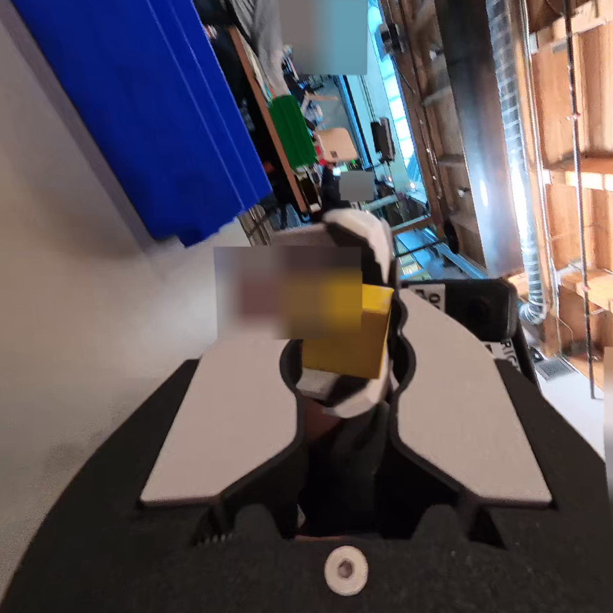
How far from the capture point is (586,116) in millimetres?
3312

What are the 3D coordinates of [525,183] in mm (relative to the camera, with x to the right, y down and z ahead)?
(2263, -1265, 3463)

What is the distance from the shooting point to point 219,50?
6.285 ft

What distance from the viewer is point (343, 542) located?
0.166 ft

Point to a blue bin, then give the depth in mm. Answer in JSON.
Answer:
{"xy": [109, 70], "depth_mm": 333}

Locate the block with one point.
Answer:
(349, 347)

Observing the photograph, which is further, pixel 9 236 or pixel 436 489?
pixel 9 236

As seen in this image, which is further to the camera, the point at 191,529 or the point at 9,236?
the point at 9,236

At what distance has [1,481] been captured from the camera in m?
0.184

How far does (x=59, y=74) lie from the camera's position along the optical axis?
1.124 feet

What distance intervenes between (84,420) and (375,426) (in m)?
0.323

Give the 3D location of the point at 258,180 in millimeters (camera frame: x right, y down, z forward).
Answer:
(-64, -185, 551)

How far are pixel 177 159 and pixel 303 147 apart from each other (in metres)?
1.445

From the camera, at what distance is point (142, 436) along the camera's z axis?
7.6 cm

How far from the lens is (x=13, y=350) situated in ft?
0.703

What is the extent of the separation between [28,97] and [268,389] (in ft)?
1.112

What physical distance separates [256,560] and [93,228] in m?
0.322

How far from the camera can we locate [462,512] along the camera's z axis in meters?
0.058

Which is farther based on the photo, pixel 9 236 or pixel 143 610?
pixel 9 236
